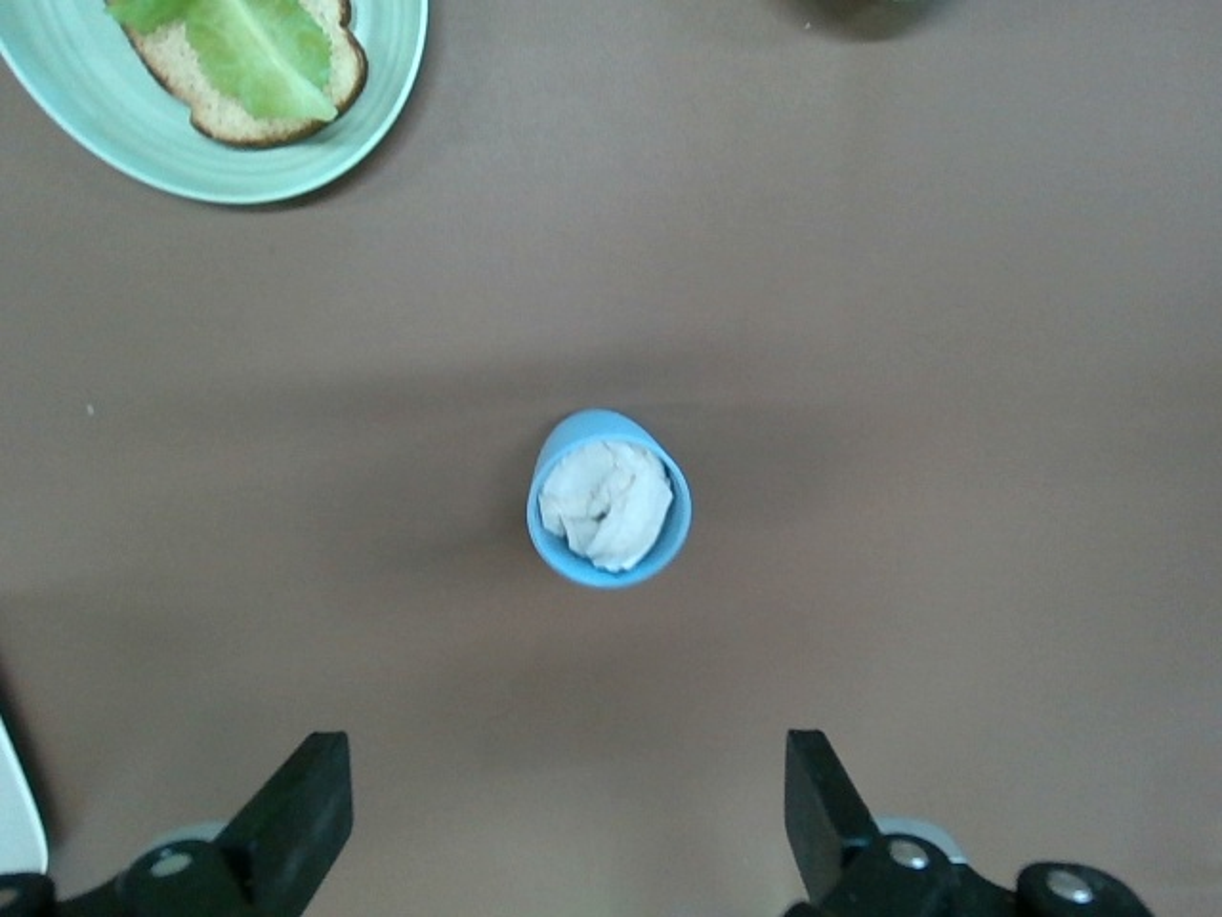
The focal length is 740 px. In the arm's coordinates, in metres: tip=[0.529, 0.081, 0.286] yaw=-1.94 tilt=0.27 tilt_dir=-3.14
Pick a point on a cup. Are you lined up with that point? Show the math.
Cup: pixel (596, 425)
Going straight down, the gripper lands at: (551, 456)
Offset right in the picture ≈ 0.024 m
Offset up in the picture ≈ 0.008 m
Picture right, in the arm's axes = (cos(yaw), sin(yaw)) = (cos(-1.94), sin(-1.94)) = (-0.361, -0.933)
Picture up, in the arm's axes = (-sin(yaw), cos(yaw)) = (0.933, -0.361)
Move = offset right × picture right + offset up × picture up = 0.024 × (-0.361, -0.933) + 0.008 × (0.933, -0.361) = (-0.001, -0.025) m
Goal = tip + move = (0.529, 0.081) + (-0.001, -0.025) = (0.528, 0.056) m
Length of the move = √((-0.001)² + (-0.025)²) = 0.025 m
Lined up (within 0.02 m)? 0.025 ≥ 0.02, so no
